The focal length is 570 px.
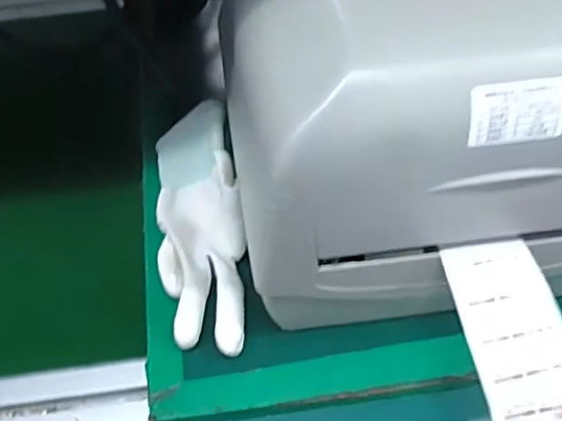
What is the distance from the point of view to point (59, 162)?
0.53 meters

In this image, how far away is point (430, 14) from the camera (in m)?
0.25

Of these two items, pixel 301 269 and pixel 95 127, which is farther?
pixel 95 127

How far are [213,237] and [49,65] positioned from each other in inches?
9.68

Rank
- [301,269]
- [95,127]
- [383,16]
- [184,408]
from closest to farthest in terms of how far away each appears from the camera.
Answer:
[383,16] → [301,269] → [184,408] → [95,127]

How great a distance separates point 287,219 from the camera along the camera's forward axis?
0.26m

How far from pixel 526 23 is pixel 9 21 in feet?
1.30

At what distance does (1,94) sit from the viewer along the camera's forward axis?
0.46 m

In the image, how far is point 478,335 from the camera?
0.28 m

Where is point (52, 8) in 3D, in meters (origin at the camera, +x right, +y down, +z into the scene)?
(-0.201, -0.177, 0.480)

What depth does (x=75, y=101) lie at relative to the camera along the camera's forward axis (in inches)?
20.38

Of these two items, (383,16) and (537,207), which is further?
(537,207)

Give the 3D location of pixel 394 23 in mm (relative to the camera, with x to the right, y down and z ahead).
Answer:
(47, -79, 244)

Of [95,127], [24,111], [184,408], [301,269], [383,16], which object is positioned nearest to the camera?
[383,16]

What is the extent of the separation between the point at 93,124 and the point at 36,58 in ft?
0.26

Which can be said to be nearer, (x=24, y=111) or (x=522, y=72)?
(x=522, y=72)

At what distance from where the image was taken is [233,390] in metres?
0.33

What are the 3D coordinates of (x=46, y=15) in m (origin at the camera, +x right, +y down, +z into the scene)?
(-0.204, -0.169, 0.476)

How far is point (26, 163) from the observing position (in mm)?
509

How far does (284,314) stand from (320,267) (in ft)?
0.18

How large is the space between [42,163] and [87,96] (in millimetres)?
76

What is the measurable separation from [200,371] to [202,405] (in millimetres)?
19

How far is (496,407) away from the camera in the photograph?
0.27 m
